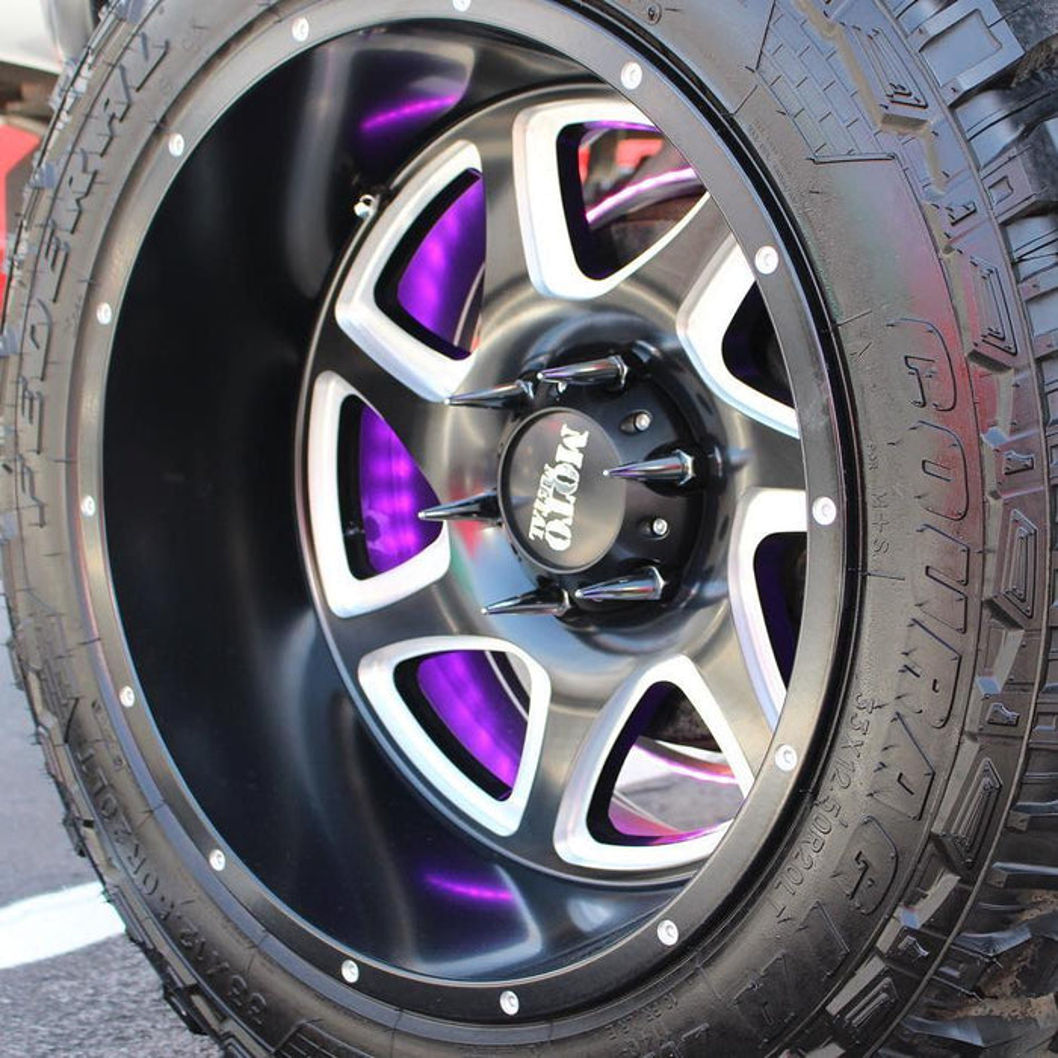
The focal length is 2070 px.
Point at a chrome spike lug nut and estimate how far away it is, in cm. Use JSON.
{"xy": [624, 588], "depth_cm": 122.1}
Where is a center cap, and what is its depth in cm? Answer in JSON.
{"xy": [561, 490], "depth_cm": 123.3}
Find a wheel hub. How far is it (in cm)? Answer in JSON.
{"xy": [600, 481], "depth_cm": 121.0}
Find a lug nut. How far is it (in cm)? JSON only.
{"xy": [658, 470], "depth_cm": 118.2}
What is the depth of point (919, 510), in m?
0.964
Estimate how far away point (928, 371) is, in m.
0.957
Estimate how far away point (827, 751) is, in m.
1.000
